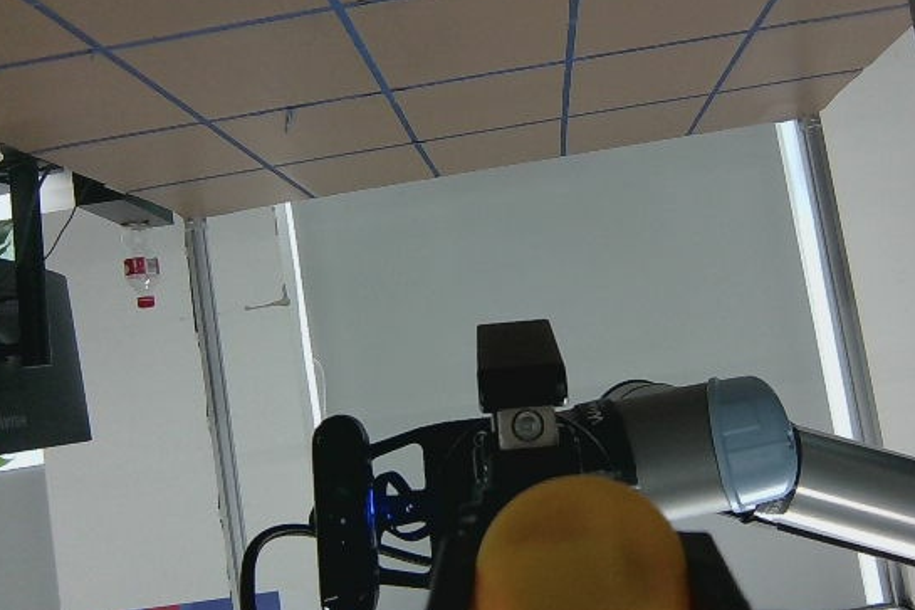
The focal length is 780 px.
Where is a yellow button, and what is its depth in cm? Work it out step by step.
Location: (580, 583)
Endpoints: (475, 588), (685, 588)
Apparent size = 685 - 475 = 210 px
Actual size: about 3.6 cm
Distance = focal length * actual size / apparent size = 780 * 3.6 / 210 = 13.4 cm
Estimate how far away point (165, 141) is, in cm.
105.5
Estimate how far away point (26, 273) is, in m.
1.18
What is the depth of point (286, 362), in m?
2.64
